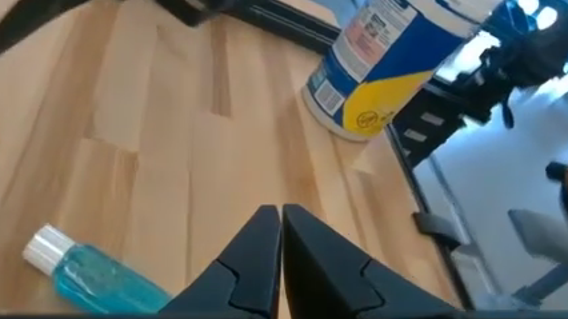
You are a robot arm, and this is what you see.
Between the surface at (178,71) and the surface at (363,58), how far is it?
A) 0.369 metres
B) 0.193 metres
B

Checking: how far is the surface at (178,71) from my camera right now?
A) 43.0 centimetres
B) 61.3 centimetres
A

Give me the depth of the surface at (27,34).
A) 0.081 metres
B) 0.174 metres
B

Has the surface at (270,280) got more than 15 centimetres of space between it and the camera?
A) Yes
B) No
B

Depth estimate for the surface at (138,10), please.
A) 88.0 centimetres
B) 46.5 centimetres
B

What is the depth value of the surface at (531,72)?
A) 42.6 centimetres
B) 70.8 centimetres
B

